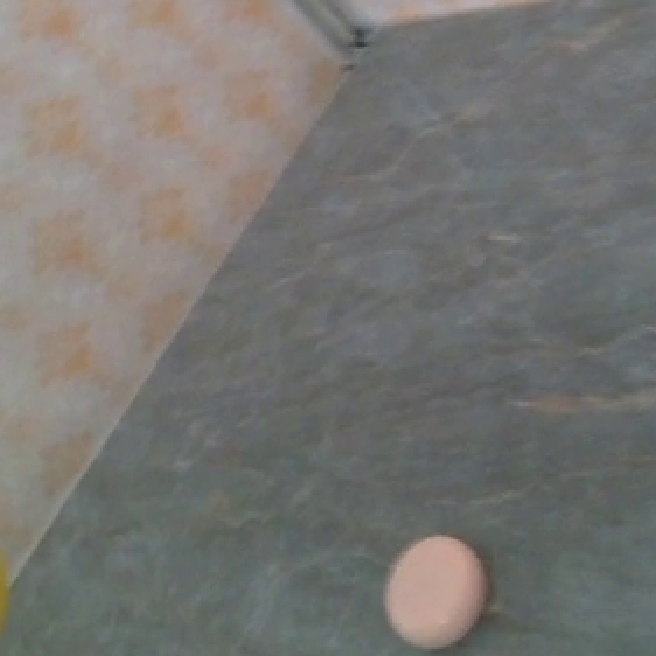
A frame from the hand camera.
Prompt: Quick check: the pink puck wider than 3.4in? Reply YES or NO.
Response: NO

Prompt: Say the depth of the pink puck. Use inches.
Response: 16in

